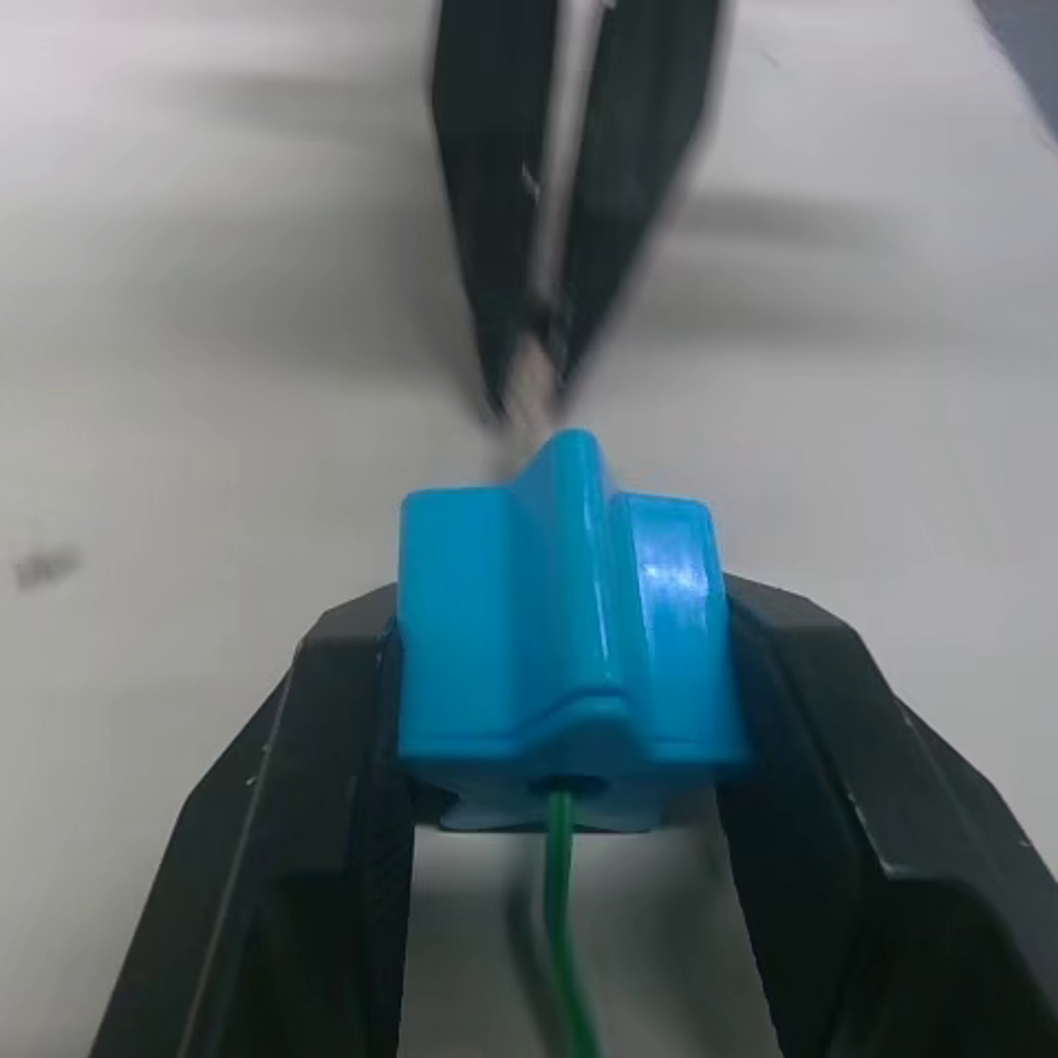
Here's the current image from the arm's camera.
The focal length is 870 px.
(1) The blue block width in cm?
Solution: It's about 3.0 centimetres across.
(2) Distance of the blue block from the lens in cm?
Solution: The camera is 7.2 centimetres from the blue block.
